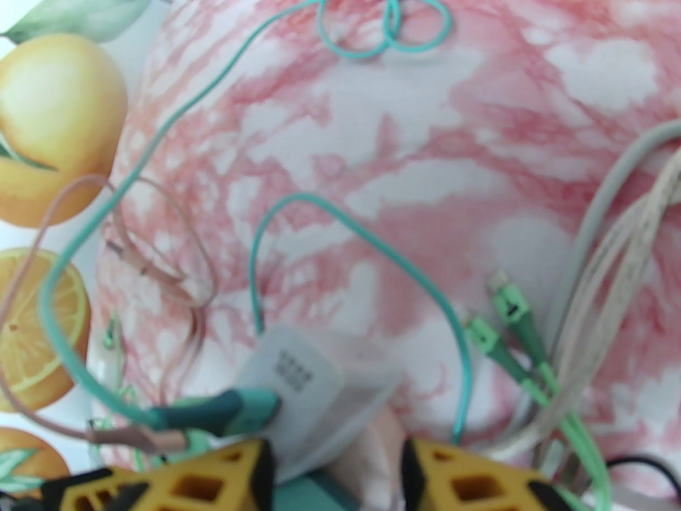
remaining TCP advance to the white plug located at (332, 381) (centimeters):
0.6
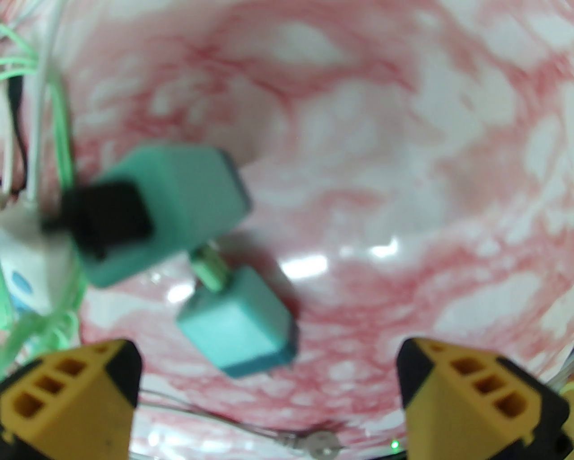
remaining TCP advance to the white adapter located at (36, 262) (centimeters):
3.2
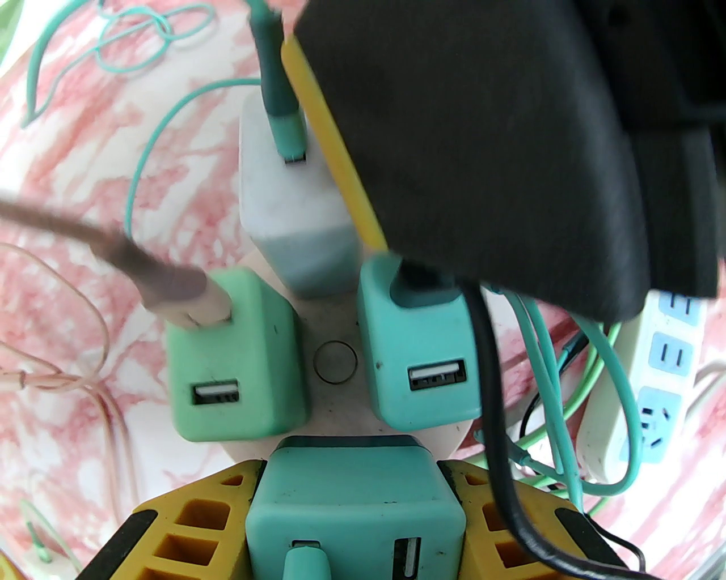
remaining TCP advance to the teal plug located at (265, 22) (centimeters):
0.7
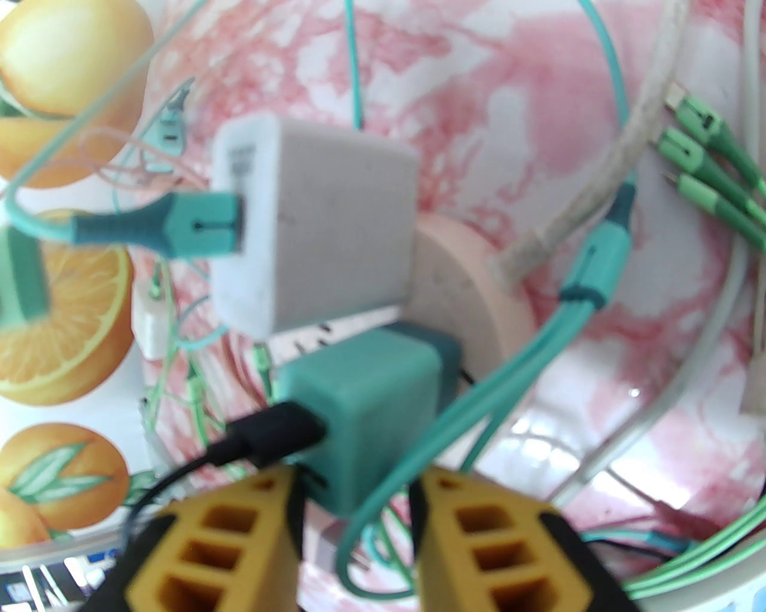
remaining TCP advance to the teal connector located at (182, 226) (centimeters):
1.3
